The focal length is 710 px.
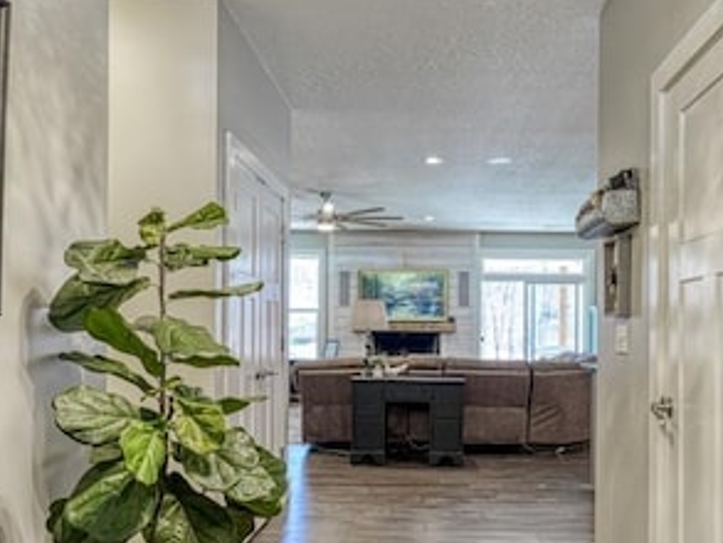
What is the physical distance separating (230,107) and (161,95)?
0.34 m

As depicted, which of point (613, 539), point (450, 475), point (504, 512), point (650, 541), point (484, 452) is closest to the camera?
point (650, 541)

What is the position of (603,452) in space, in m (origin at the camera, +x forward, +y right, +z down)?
(3.10, 1.11, 0.84)

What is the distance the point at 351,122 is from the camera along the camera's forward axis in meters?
5.37

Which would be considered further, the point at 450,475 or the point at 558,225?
the point at 558,225

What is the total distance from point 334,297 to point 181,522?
9.23 m

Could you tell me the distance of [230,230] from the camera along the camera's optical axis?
3.51 meters

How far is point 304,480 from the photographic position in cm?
524

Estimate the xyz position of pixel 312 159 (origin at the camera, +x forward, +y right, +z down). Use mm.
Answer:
(6548, -419, -981)

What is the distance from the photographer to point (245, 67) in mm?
3849

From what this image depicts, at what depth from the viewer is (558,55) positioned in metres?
3.90

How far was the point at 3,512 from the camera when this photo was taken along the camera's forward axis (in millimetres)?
1618

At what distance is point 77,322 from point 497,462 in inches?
189

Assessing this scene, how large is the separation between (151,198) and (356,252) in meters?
7.63

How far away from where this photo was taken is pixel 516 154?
6124mm

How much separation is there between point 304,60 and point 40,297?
2655mm

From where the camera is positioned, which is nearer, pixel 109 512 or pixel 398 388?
pixel 109 512

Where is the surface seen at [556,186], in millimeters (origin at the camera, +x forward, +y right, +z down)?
(7390, 2063, -870)

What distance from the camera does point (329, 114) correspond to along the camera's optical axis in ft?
17.0

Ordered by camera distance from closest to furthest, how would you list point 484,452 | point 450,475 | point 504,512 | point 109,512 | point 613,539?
point 109,512 < point 613,539 < point 504,512 < point 450,475 < point 484,452

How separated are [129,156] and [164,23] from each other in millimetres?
623

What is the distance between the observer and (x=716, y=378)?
1919 mm

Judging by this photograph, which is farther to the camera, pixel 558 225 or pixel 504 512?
pixel 558 225
